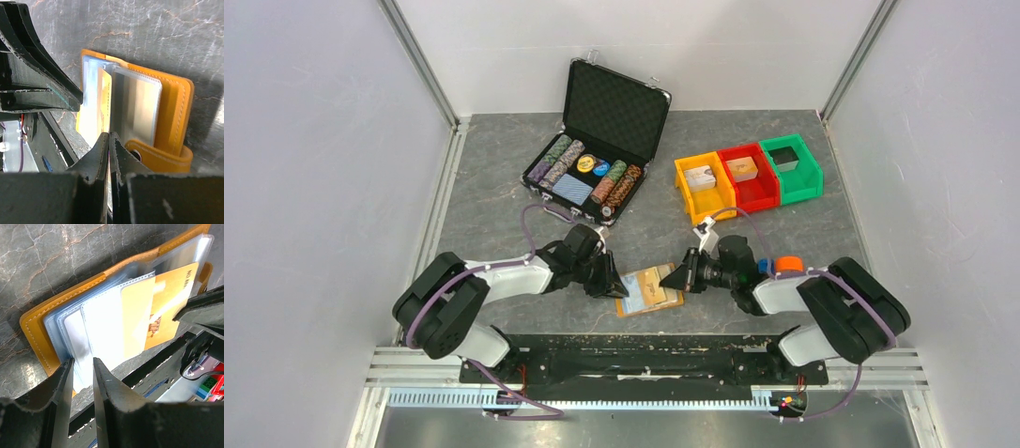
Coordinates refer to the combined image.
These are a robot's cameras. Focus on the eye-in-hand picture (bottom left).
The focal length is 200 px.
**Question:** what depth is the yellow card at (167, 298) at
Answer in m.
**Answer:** 0.146 metres

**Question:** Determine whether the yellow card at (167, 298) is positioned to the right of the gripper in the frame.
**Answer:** yes

